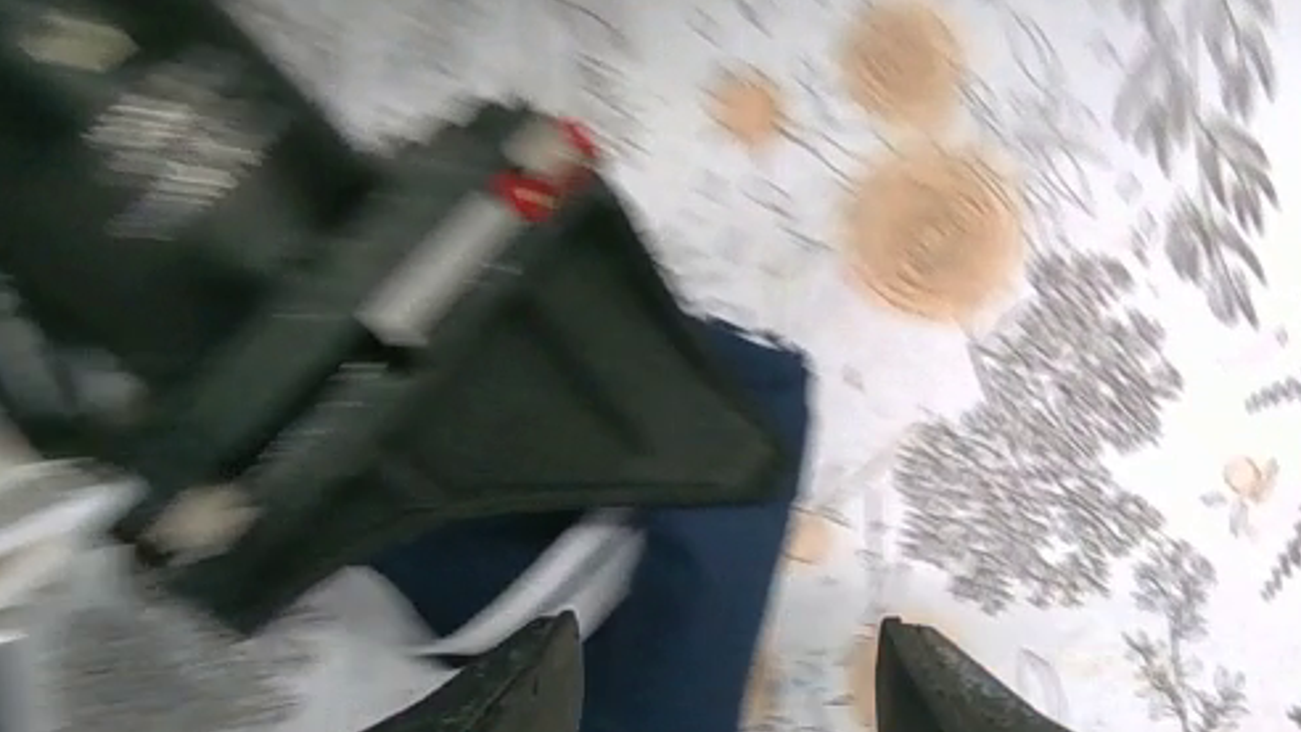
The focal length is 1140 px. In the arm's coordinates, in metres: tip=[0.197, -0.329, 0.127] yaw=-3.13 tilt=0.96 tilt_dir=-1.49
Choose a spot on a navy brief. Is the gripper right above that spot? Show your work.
Navy brief: at (691, 603)
Spot straight below the gripper: (772, 629)
Offset right in the picture ≈ -0.018 m
Offset up in the picture ≈ 0.006 m
Picture right, in the arm's axes = (cos(yaw), sin(yaw)) = (cos(-3.13), sin(-3.13)) = (-1.000, -0.012)
Picture up, in the arm's axes = (-sin(yaw), cos(yaw)) = (0.012, -1.000)
Move = offset right × picture right + offset up × picture up = -0.018 × (-1.000, -0.012) + 0.006 × (0.012, -1.000) = (0.018, -0.006) m
Target = tip + move = (0.197, -0.329) + (0.018, -0.006) = (0.215, -0.335) m
Distance to move = √(0.018² + (-0.006)²) = 0.019 m
Lined up (within 0.02 m)? 0.019 < 0.02, so yes
